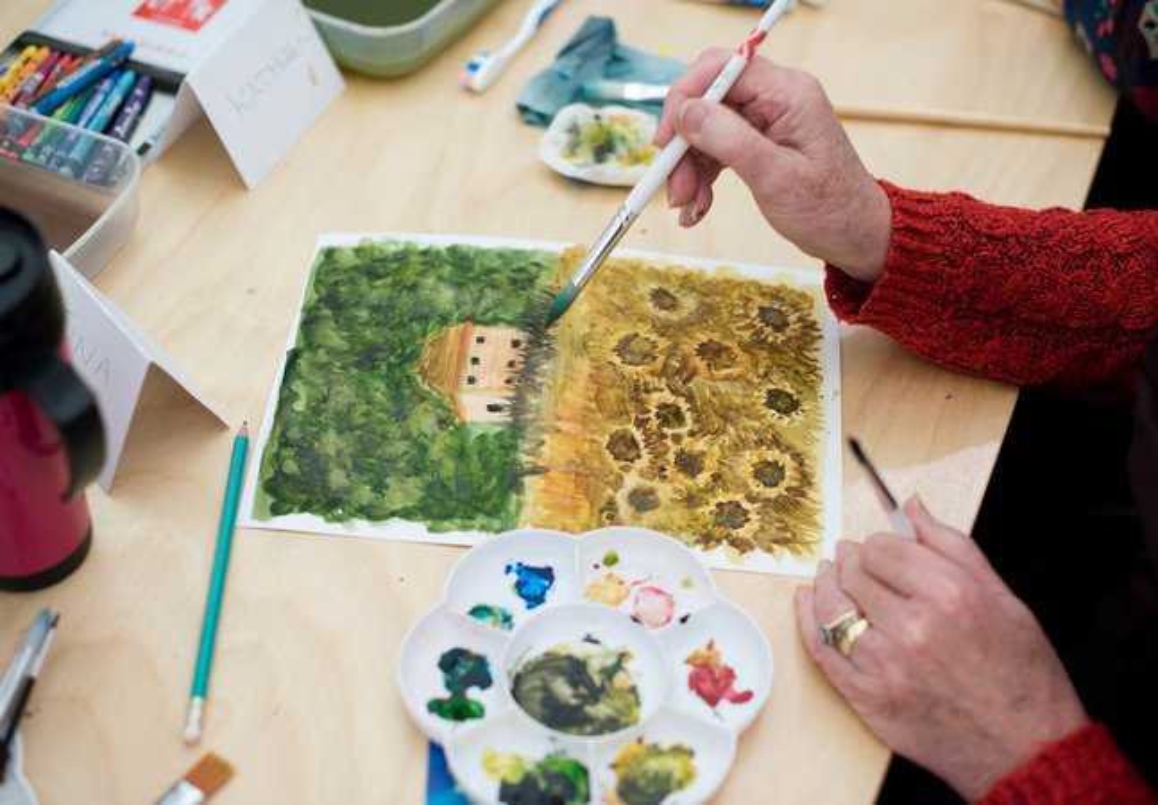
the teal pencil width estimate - 7 millimeters.
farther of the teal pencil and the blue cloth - The blue cloth.
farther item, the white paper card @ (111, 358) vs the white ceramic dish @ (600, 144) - The white ceramic dish.
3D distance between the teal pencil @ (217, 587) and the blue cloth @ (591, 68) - 452 millimeters.
